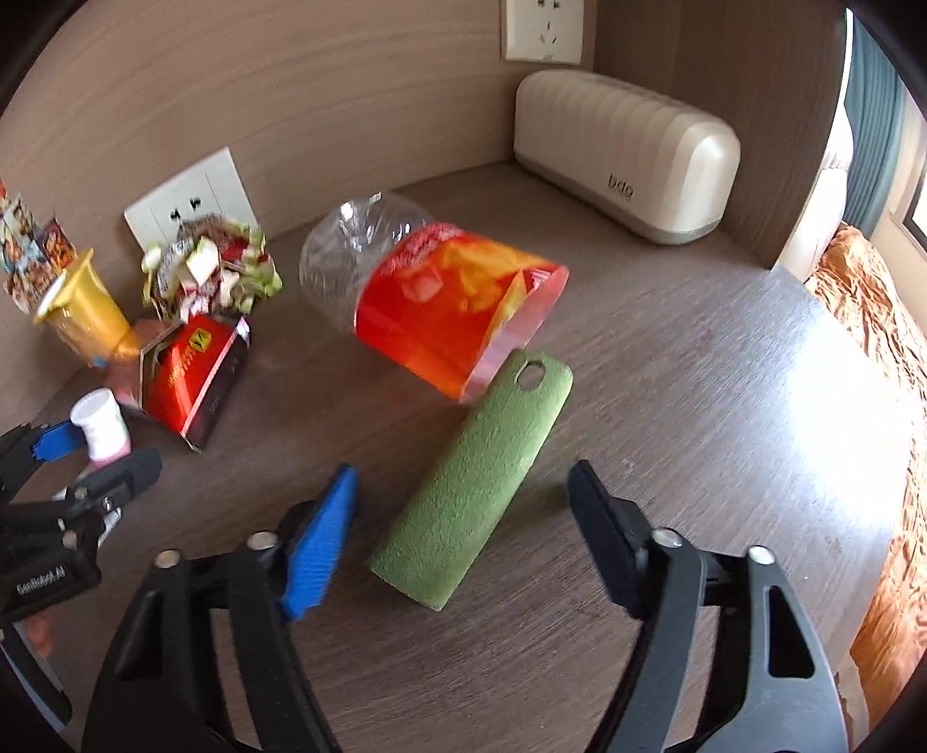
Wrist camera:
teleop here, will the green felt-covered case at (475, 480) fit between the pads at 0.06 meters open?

yes

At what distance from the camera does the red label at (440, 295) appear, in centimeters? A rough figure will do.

around 12 centimeters

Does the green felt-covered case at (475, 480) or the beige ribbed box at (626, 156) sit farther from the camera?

the beige ribbed box

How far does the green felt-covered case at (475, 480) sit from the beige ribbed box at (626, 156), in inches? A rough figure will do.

around 8 inches

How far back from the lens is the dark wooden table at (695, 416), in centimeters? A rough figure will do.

around 13 centimeters

